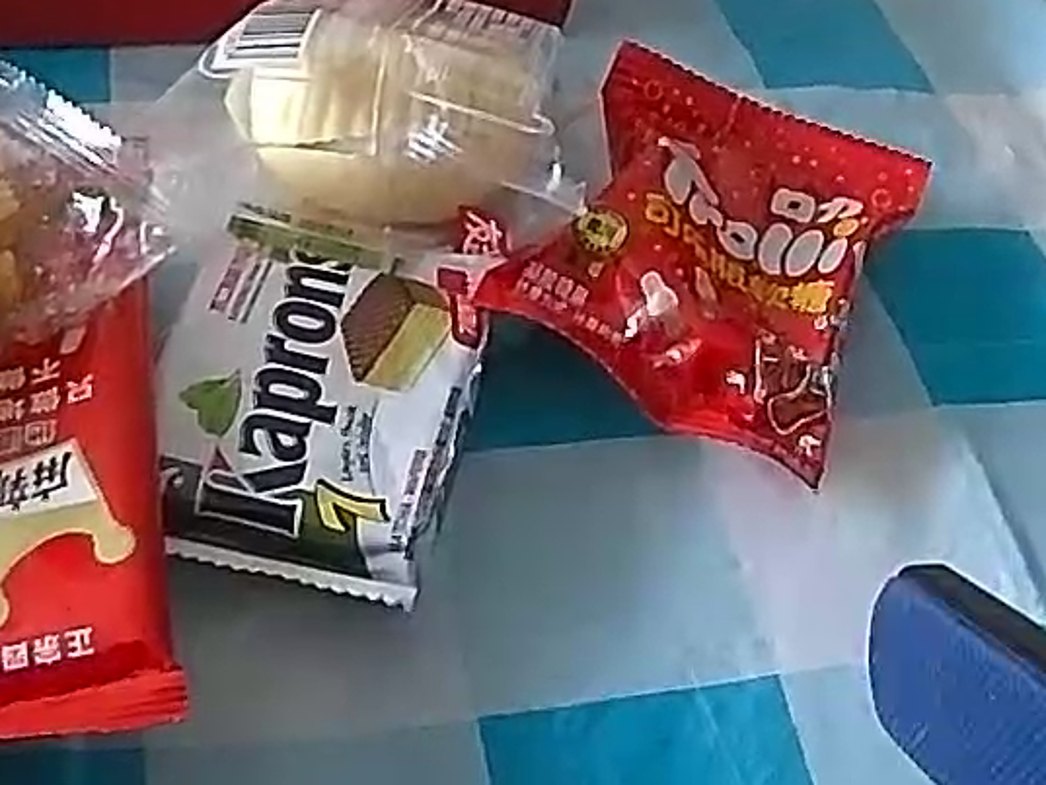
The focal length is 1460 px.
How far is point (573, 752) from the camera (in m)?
0.237
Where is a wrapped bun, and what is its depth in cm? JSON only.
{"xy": [386, 112], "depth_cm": 28.0}
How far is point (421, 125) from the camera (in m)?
0.280
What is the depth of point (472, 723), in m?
0.239
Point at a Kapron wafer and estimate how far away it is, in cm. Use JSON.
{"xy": [328, 423], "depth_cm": 25.9}
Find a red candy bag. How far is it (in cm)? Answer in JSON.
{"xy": [698, 287], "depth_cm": 28.8}
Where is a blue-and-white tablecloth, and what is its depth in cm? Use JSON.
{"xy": [776, 754], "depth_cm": 23.9}
